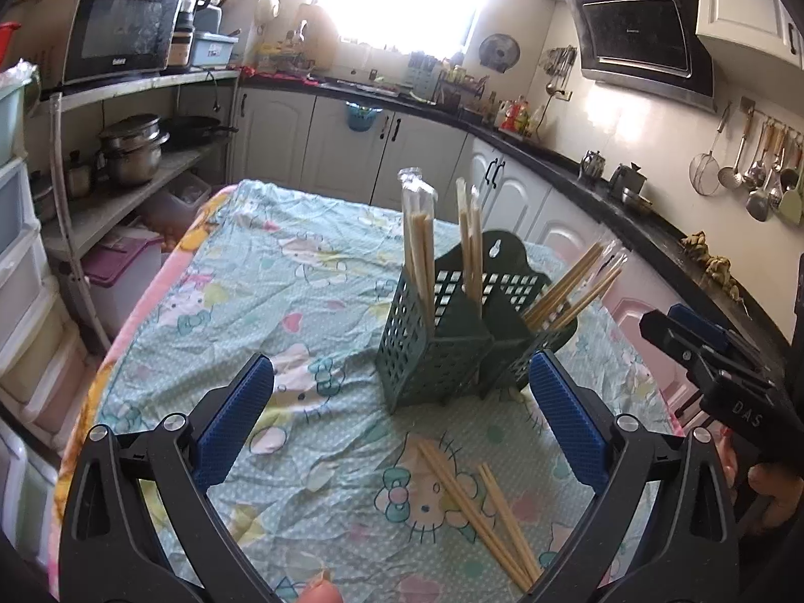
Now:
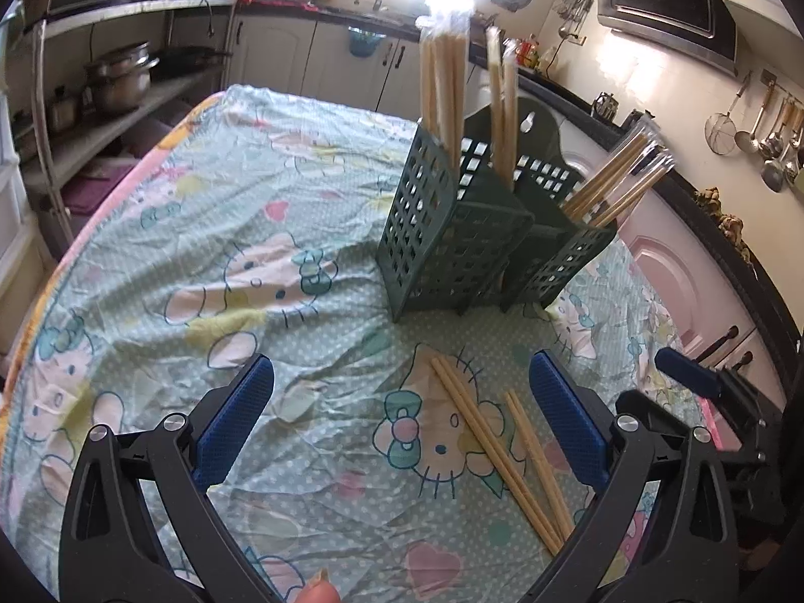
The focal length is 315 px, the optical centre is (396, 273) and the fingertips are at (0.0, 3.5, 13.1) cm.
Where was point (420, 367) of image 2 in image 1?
[410, 450]
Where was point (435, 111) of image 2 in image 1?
[413, 268]
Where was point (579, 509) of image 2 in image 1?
[544, 551]
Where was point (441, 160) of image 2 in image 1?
[418, 307]
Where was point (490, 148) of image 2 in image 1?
[463, 276]
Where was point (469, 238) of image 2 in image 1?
[444, 358]
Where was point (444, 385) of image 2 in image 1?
[429, 463]
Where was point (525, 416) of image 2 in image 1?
[495, 483]
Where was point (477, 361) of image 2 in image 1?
[456, 442]
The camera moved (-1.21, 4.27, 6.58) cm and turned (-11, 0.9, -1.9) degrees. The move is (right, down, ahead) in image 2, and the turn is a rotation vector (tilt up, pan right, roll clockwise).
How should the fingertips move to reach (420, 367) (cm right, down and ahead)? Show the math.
In image 1: (410, 450)
Lens distortion: noticeable, but triangulation still works here
With the camera's turn undone = (410, 450) rotated by (11, -0.9, 1.9) degrees = (400, 378)
Parallax in x = 400 - 420 = -20 px
Pixels from centre = 400 - 396 = 4 px
Depth = (focal length * move right - pixels from centre * move ahead) / parallax = (315 * (-1.21) - 4 * 6.58) / (-20) = (-381.15 - 26.32) / (-20) = -407.47 / (-20) = 20.4 cm
Right of the camera: about 1.6 cm
Down from the camera: about 6.3 cm
Offset = (right, down, depth) - fingertips = (1.6, 6.3, 20.4) - (0.0, 3.5, 13.1) = (1.6, 2.8, 7.3) cm
Is that point where the fingertips would close? no
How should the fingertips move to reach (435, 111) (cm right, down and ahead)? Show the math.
In image 1: (413, 268)
Lens distortion: too large to triangulate
Depth by eye: about 17.8 cm
Right of the camera: about 2.4 cm
Down from the camera: about -10.2 cm
Offset = (right, down, depth) - fingertips = (2.4, -10.2, 17.8) - (0.0, 3.5, 13.1) = (2.4, -13.7, 4.7) cm
Is that point where the fingertips would close? no
